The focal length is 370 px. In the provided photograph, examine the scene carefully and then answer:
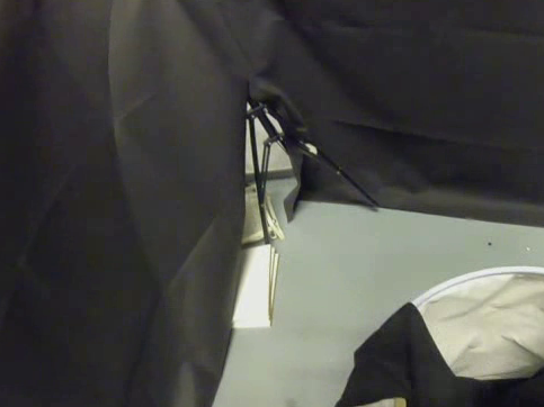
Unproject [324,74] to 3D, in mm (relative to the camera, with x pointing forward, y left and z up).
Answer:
(867, -112, 378)

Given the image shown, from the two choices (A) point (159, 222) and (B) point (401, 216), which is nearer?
(A) point (159, 222)

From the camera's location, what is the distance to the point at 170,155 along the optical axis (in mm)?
791

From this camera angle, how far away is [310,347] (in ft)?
3.141

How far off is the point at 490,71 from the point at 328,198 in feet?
2.356

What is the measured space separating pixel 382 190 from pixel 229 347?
2.455 feet

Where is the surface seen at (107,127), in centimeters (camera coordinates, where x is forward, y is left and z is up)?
(66.4, 34.1, 18.3)

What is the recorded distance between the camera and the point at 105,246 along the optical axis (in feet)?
2.267

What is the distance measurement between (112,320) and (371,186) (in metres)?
0.864

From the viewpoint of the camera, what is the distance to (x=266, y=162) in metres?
1.064

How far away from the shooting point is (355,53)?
0.783 m

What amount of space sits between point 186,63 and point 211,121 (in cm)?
17.8

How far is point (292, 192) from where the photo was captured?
1.205 metres

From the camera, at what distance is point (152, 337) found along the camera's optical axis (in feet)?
2.616

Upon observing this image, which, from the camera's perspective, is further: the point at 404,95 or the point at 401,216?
the point at 401,216

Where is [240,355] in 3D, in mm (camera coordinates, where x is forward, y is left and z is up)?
(1014, 120, -517)

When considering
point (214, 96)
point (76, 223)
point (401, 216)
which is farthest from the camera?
point (401, 216)

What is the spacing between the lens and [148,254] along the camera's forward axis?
77.9 cm

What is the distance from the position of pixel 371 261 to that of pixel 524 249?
0.511 meters

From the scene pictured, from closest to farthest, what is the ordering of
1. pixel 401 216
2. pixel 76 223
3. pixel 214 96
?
pixel 76 223
pixel 214 96
pixel 401 216

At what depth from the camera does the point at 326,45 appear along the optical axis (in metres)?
0.796

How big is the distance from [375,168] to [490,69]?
1.613 ft

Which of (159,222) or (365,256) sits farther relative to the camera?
(365,256)
